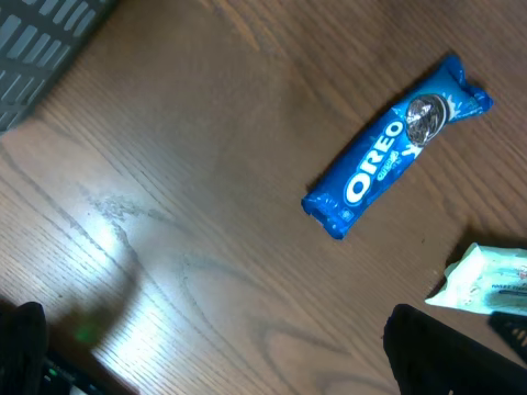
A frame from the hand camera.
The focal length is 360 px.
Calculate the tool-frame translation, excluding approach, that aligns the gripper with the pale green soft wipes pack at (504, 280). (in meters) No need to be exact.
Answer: Right by 0.31 meters, down by 0.17 meters
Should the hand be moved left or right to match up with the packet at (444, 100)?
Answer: Right
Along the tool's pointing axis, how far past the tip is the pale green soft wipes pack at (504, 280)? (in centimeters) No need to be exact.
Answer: 22 centimeters
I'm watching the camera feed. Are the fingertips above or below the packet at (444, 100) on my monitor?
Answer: Below
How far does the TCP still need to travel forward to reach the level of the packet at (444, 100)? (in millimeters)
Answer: 257 millimeters
